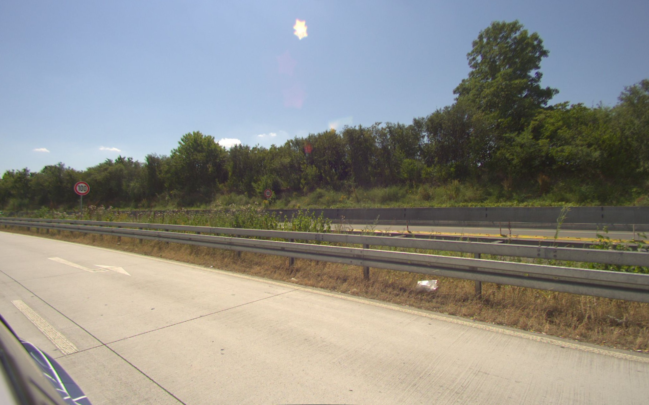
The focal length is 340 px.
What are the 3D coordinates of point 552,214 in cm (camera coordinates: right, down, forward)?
(1167, 66, 1690)

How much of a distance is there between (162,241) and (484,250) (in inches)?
382

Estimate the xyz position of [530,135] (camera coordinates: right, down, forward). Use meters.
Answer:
(12.27, -3.75, 19.66)

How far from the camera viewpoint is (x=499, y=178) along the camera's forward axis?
2081 centimetres

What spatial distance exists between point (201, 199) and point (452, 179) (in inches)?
1072

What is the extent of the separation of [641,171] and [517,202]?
5.64m

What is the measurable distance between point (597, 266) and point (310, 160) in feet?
94.0

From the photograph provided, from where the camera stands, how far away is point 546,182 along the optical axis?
18.3 metres

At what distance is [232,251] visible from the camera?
910 cm

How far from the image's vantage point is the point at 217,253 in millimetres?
9587

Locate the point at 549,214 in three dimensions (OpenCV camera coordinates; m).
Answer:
(11.57, 0.66, 16.98)

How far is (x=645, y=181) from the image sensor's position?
16517 millimetres

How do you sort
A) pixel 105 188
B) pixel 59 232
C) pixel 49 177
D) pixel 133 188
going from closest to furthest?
pixel 59 232, pixel 133 188, pixel 105 188, pixel 49 177

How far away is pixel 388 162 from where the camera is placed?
25.8 m

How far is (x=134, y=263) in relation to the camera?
9164mm

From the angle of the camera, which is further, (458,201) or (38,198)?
(38,198)

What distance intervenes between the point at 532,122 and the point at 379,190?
10341mm

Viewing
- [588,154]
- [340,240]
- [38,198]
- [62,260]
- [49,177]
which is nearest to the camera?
[340,240]

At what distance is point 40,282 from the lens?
6871mm

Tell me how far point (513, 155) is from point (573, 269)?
17.2 meters

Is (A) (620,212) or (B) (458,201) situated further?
(B) (458,201)

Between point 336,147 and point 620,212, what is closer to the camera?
point 620,212

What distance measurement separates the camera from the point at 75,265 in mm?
8911
